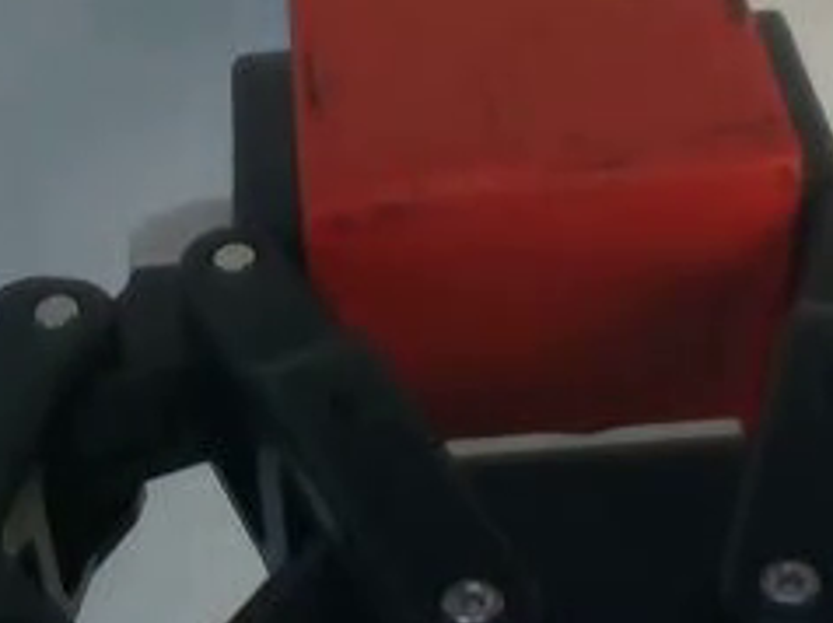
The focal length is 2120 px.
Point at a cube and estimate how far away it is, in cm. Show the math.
Position in the image: (537, 166)
Opposite edges: (299, 183), (806, 161)
Apparent size = √((806 − 299)² + (183 − 161)²) = 507 px
Physical size ≈ 4.2 cm
Depth = focal length × physical size ÷ apparent size = 2120 × 4.2 ÷ 507 = 17.6 cm
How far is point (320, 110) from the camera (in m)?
0.188
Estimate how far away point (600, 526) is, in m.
0.151
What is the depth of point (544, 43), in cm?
19.0
